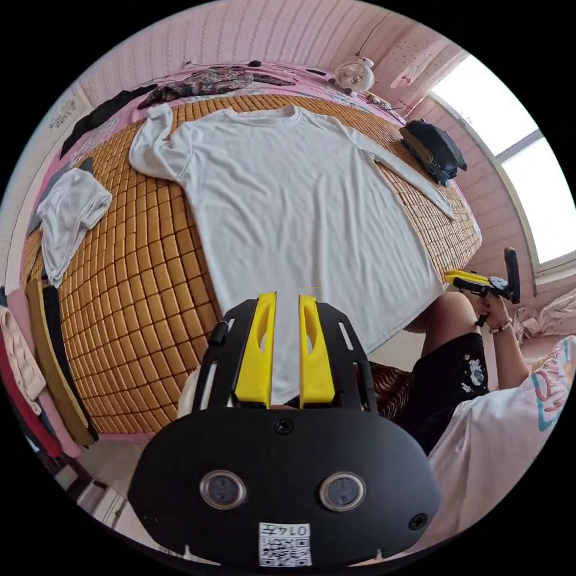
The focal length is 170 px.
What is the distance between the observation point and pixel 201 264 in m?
0.217

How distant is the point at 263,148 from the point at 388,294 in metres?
0.391

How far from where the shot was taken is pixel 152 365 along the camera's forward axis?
7.02 inches

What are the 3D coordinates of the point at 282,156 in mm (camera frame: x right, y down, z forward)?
(-18, -282, 286)

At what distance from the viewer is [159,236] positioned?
20.5 centimetres

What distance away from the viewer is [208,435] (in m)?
0.039

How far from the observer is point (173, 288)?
0.204 meters

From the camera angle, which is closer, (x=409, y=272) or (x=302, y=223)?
(x=302, y=223)

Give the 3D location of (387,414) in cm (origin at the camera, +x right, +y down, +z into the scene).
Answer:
(20.6, 26.0, 26.8)

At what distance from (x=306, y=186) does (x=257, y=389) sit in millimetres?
329

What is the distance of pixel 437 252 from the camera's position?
365 mm

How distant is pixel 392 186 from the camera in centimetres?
35.7

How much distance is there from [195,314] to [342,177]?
390mm

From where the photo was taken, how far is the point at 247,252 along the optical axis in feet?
0.773

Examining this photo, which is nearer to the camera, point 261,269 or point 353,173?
point 261,269

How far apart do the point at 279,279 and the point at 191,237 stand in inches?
5.76

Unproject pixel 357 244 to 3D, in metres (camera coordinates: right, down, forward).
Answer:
(0.120, -0.087, 0.286)

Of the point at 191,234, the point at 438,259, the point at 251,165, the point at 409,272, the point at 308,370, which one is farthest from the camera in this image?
the point at 438,259

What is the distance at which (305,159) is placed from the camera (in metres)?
0.300

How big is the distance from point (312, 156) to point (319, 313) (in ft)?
1.245

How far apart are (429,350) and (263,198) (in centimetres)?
49.5

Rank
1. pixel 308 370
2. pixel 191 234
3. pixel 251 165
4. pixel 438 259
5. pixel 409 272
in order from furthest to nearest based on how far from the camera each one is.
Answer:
pixel 438 259 → pixel 409 272 → pixel 251 165 → pixel 191 234 → pixel 308 370

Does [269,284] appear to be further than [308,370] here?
Yes
